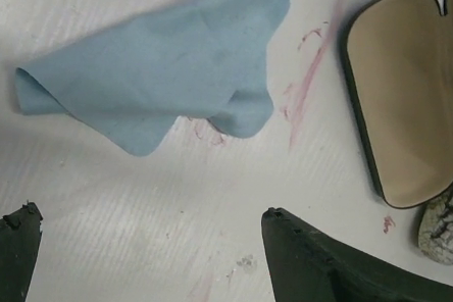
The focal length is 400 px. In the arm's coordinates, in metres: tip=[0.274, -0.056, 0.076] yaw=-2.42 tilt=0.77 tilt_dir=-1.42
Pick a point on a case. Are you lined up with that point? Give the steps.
Case: pixel (417, 59)
Going straight down, the gripper lands at: (101, 176)
Offset right in the picture ≈ 0.203 m
Offset up in the picture ≈ 0.058 m
Picture right, in the arm's axes = (cos(yaw), sin(yaw)) = (cos(-2.42), sin(-2.42)) = (-0.751, -0.661)
Picture up, in the arm's axes = (-sin(yaw), cos(yaw)) = (0.661, -0.751)
Move = offset right · picture right + offset up · picture up = 0.203 · (-0.751, -0.661) + 0.058 · (0.661, -0.751) = (-0.114, -0.178) m
New position = tip + move = (0.274, -0.056) + (-0.114, -0.178) = (0.160, -0.234) m
Length of the move = √((-0.114)² + (-0.178)²) = 0.211 m
Lined up (within 0.02 m)? 0.211 ≥ 0.02, so no
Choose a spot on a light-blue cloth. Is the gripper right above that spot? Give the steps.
Light-blue cloth: pixel (191, 58)
Going straight down, the gripper lands at: (101, 176)
Offset right in the picture ≈ 0.048 m
Offset up in the picture ≈ 0.058 m
Picture right, in the arm's axes = (cos(yaw), sin(yaw)) = (cos(-2.42), sin(-2.42)) = (-0.751, -0.661)
Picture up, in the arm's axes = (-sin(yaw), cos(yaw)) = (0.661, -0.751)
Move = offset right · picture right + offset up · picture up = 0.048 · (-0.751, -0.661) + 0.058 · (0.661, -0.751) = (0.002, -0.075) m
New position = tip + move = (0.274, -0.056) + (0.002, -0.075) = (0.276, -0.131) m
Length of the move = √(0.002² + (-0.075)²) = 0.075 m
Lined up (within 0.02 m)? 0.075 ≥ 0.02, so no
